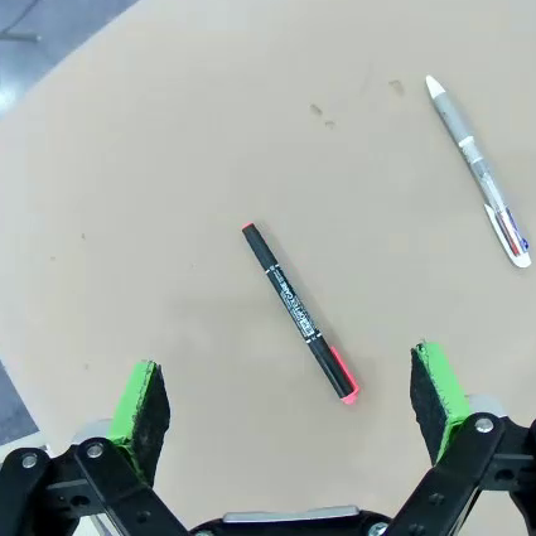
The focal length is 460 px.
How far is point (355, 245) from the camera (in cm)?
29.0
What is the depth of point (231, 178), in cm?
30.7
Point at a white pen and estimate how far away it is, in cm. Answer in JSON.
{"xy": [477, 169], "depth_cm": 27.4}
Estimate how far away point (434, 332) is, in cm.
27.7
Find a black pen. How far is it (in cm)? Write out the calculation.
Pixel: (299, 313)
Edge pixels: (247, 226), (354, 400)
Apparent size = sqrt((354 - 247)^2 + (400 - 226)^2) = 204 px
True size: about 13.1 cm
Depth = focal length * true size / apparent size = 460 * 13.1 / 204 = 29.5 cm
